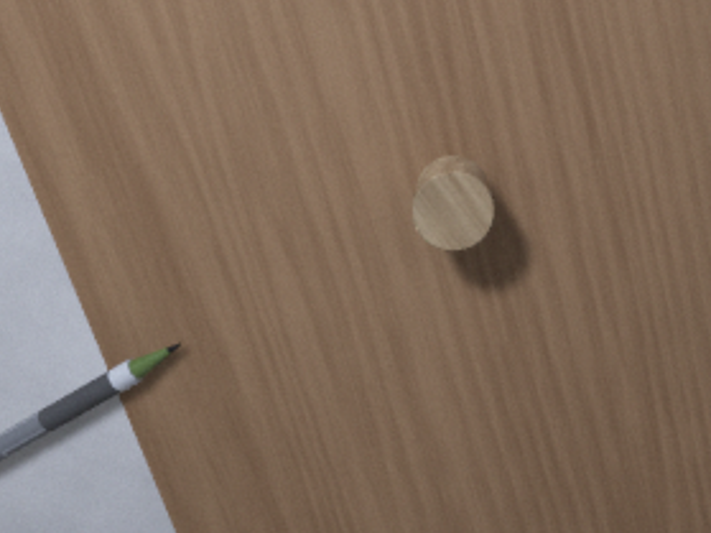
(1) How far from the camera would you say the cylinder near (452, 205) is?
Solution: roughly 262 millimeters
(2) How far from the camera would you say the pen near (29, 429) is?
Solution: roughly 325 millimeters
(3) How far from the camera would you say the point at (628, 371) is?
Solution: roughly 302 millimeters
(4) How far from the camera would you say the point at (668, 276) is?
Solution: roughly 289 millimeters
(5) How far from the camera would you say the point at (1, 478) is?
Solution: roughly 344 millimeters
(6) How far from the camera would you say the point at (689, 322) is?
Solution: roughly 294 millimeters
